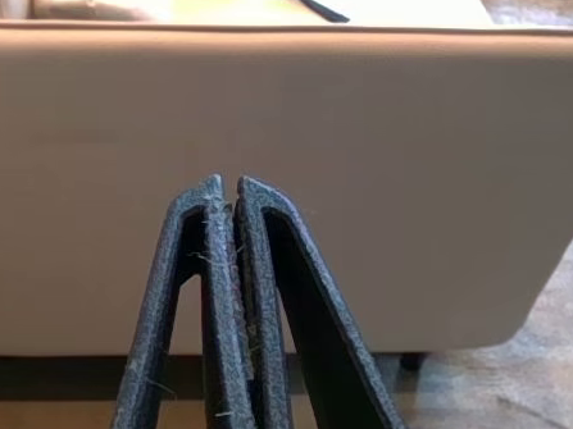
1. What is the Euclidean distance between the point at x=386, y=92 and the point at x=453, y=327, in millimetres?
Approximately 450 millimetres
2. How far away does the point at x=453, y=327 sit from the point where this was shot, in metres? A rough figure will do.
Approximately 1.20 metres
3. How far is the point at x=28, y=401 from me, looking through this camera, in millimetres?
Approximately 1226 millimetres
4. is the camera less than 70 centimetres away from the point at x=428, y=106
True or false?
False
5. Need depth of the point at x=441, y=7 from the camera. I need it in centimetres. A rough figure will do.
Approximately 137 centimetres
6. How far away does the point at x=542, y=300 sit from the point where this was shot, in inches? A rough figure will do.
Approximately 60 inches
